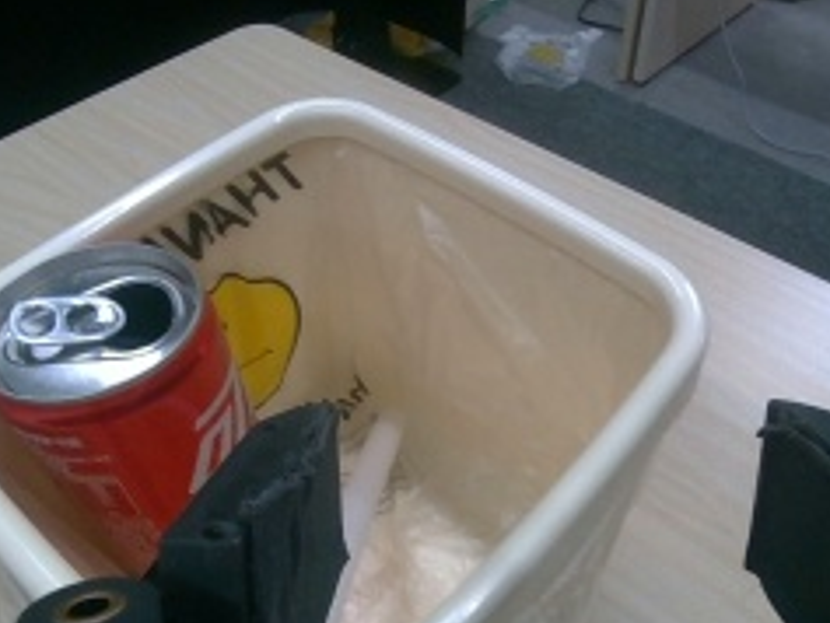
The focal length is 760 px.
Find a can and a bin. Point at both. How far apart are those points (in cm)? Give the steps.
Can: pixel (113, 407), depth ≈ 17.2 cm
Bin: pixel (614, 435), depth ≈ 16.7 cm
Difference in the image plane ≈ 11.3 cm
Depth difference = 17.2 - 16.7 = 0.5 cm
Straight-line distance = √(difference in the image plane² + depth difference²) = √(11.3² + 0.5²) = 11.3 cm
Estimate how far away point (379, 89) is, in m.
0.52
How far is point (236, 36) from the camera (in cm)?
56.4
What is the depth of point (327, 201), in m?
0.27
